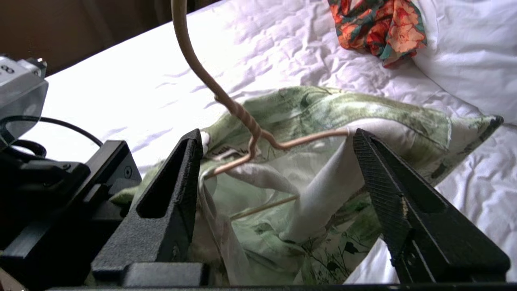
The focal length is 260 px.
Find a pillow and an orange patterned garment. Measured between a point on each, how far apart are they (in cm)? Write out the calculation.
Pillow: pixel (472, 52), depth ≈ 67.2 cm
Orange patterned garment: pixel (379, 28), depth ≈ 74.6 cm
Gap in the image plane ≈ 23.0 cm
Depth gap = 74.6 − 67.2 = 7.4 cm
Straight-line distance = √(gap in the image plane² + depth gap²) = √(23.0² + 7.4²) = 24.2 cm
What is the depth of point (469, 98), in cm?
71.7
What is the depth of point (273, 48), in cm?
78.2
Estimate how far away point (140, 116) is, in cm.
63.7
